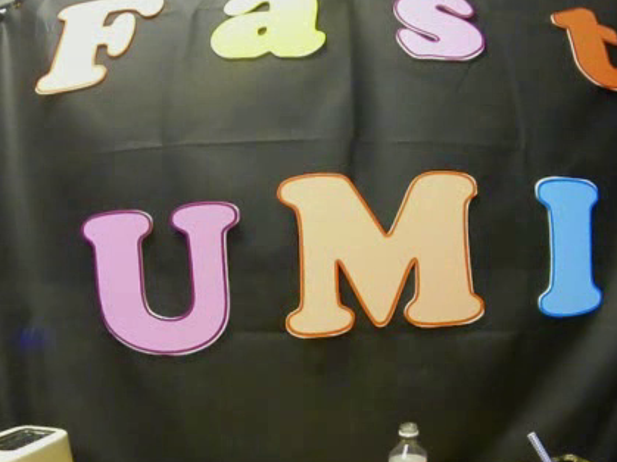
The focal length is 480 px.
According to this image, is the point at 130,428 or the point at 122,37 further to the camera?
the point at 122,37

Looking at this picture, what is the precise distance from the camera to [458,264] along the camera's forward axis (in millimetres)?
798

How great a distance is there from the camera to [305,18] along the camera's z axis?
2.927 feet

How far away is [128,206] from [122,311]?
0.219 meters

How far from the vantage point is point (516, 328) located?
2.583 feet

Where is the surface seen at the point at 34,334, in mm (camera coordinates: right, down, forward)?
(-537, 207, 787)

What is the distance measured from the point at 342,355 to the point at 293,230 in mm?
261

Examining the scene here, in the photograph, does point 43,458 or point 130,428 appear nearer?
point 43,458

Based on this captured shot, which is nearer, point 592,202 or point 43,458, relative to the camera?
point 43,458

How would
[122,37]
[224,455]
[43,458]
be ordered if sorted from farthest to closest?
[122,37], [224,455], [43,458]

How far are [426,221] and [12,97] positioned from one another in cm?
92.3

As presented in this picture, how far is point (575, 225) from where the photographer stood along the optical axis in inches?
32.04

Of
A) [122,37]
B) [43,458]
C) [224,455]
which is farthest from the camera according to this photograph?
[122,37]

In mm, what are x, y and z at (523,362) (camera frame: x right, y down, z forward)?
(406, 264, 782)

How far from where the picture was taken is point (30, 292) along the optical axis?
0.803 m

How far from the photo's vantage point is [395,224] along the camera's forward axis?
0.808m

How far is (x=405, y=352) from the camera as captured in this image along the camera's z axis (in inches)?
30.89

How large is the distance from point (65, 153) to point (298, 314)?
588 mm

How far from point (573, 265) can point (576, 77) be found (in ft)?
1.608

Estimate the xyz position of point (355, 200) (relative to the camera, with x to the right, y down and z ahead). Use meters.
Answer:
(0.081, -0.061, 0.814)

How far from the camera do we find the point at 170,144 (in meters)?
0.846

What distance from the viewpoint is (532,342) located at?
78.7 cm

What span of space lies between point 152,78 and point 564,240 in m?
0.875
